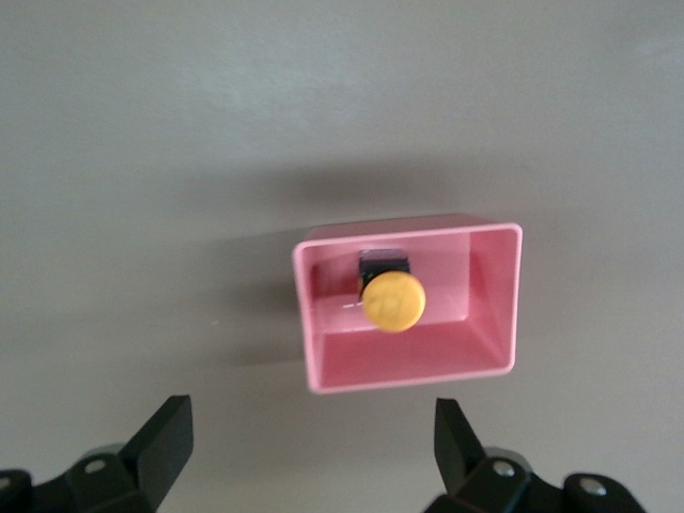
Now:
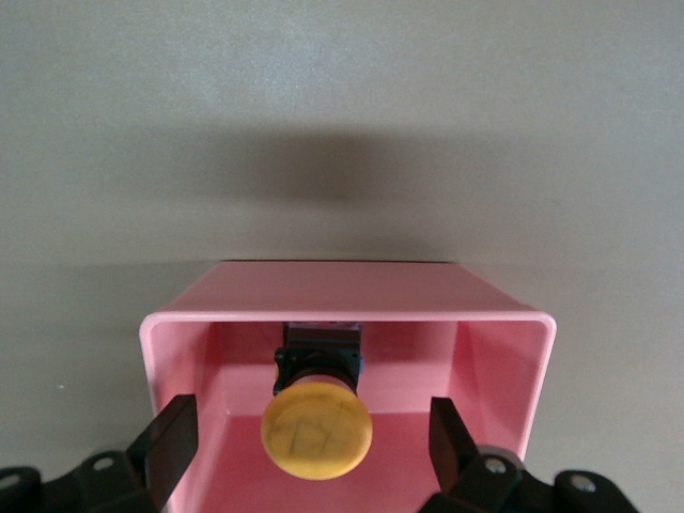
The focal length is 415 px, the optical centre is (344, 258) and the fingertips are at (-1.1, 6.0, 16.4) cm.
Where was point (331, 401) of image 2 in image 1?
[401, 279]
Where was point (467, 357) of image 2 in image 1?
[478, 279]
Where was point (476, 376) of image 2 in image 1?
[485, 285]
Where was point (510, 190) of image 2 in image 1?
[493, 163]
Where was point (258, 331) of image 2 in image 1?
[342, 269]
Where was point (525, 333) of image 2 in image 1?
[505, 242]
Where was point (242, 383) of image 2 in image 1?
[333, 308]
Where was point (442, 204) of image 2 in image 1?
[450, 177]
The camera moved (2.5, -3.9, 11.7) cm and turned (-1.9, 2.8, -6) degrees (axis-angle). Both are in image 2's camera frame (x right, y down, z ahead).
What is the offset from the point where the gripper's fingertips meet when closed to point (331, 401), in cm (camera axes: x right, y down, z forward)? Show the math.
Match in image 1: (401, 279)
Lens distortion: small
Corrected for the turn = (401, 279) rotated by (1.9, -2.8, 6) degrees = (379, 270)
Disparity in y = 270 − 401 = -131 px
Pixels from centre = 270 − 258 = 12 px
Depth = (focal length × move down − pixels from centre × move ahead) / disparity = (415 × (-3.9) − 12 × 11.7) / (-131) = (-1618.5 − 140.4) / (-131) = -1758.9 / (-131) = 13.4 cm
Right of the camera = (x − centre x) × depth / focal length = (331 − 344) × 13.4 / 415 = -0.4 cm
Down from the camera = (y − centre y) × depth / focal length = (401 − 258) × 13.4 / 415 = 4.6 cm
Offset = (right, down, depth) − fingertips = (-0.4, 4.6, 13.4) − (-1.1, 6.0, 16.4) = (0.7, -1.4, -3.0) cm
Between the fingers? maybe
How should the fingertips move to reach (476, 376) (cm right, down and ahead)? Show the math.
Match in image 1: (485, 285)
Lens distortion: small
Corrected for the turn = (485, 285) rotated by (1.9, -2.8, 6) degrees = (460, 284)
Disparity in y = 284 − 376 = -92 px
Pixels from centre = 284 − 258 = 26 px
Depth = (focal length × move down − pixels from centre × move ahead) / disparity = (415 × (-3.9) − 26 × 11.7) / (-92) = (-1618.5 − 304.2) / (-92) = -1922.7 / (-92) = 20.9 cm
Right of the camera = (x − centre x) × depth / focal length = (476 − 344) × 20.9 / 415 = 6.6 cm
Down from the camera = (y − centre y) × depth / focal length = (376 − 258) × 20.9 / 415 = 5.9 cm
Offset = (right, down, depth) − fingertips = (6.6, 5.9, 20.9) − (-1.1, 6.0, 16.4) = (7.7, -0.1, 4.5) cm
Between the fingers? no
